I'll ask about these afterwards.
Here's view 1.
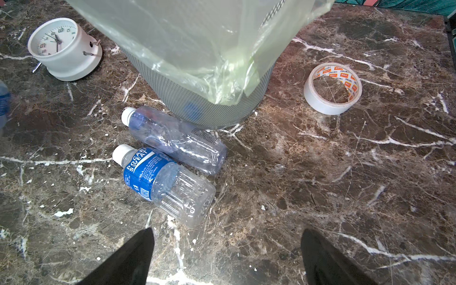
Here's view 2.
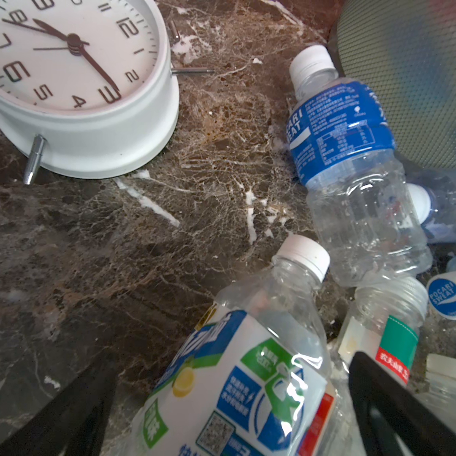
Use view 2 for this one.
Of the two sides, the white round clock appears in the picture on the left.
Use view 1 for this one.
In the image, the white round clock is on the left.
